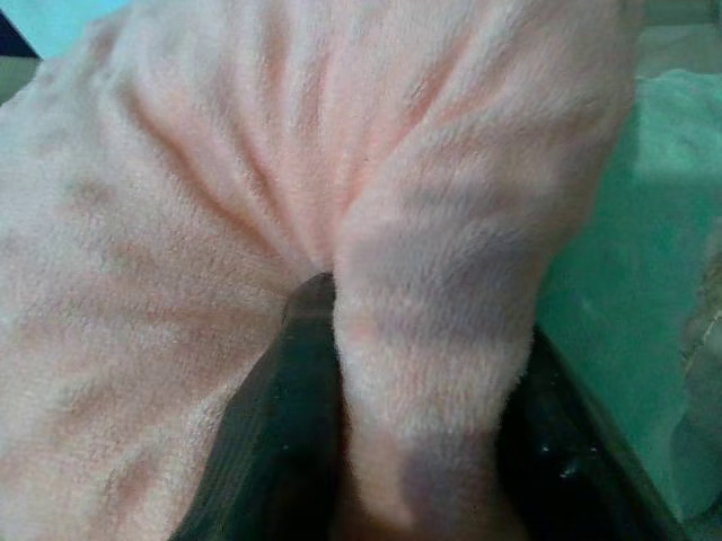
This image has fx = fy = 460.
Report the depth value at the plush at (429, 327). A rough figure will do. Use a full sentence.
Measured from the camera, the plush at (429, 327) is 60 mm away.
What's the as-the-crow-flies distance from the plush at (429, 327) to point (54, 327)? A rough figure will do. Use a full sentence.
The distance from the plush at (429, 327) to point (54, 327) is 75 mm.
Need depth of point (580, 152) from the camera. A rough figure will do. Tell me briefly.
The depth of point (580, 152) is 75 mm.
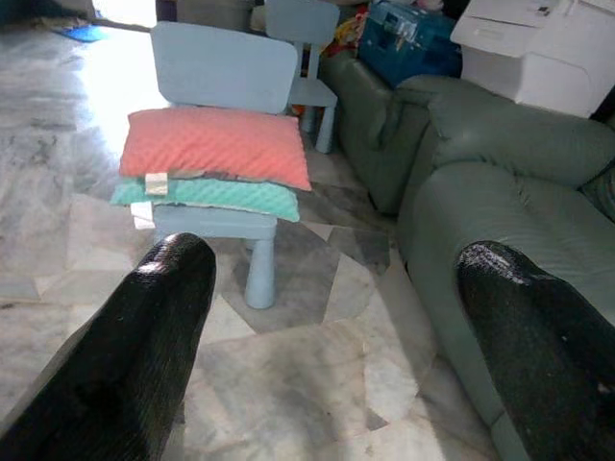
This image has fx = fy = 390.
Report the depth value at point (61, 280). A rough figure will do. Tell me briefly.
Measured from the camera, point (61, 280) is 1066 mm away.
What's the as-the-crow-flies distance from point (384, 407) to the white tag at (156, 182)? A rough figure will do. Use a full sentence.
The distance from point (384, 407) to the white tag at (156, 182) is 752 mm.
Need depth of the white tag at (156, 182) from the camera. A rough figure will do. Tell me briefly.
The depth of the white tag at (156, 182) is 869 mm.
